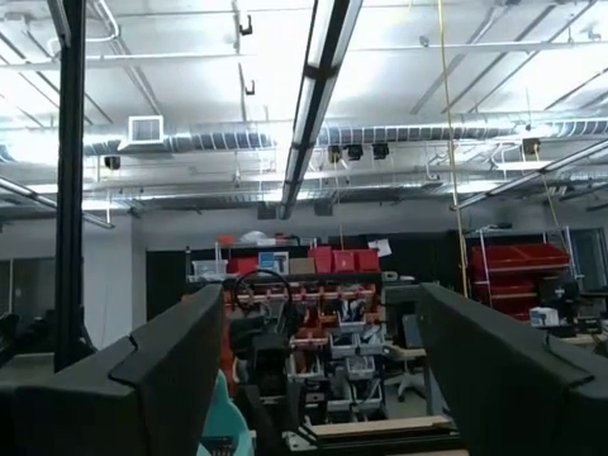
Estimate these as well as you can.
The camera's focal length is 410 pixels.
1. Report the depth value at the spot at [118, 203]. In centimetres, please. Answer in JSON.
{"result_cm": 415.1}
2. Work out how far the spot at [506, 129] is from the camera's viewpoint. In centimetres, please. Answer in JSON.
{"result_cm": 365.4}
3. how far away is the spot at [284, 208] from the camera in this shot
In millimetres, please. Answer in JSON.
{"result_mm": 4508}
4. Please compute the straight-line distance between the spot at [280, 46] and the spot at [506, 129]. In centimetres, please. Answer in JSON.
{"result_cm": 213.7}
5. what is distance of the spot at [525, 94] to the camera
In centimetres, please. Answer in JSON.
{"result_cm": 371.1}
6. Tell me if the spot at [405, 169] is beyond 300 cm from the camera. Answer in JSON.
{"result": true}
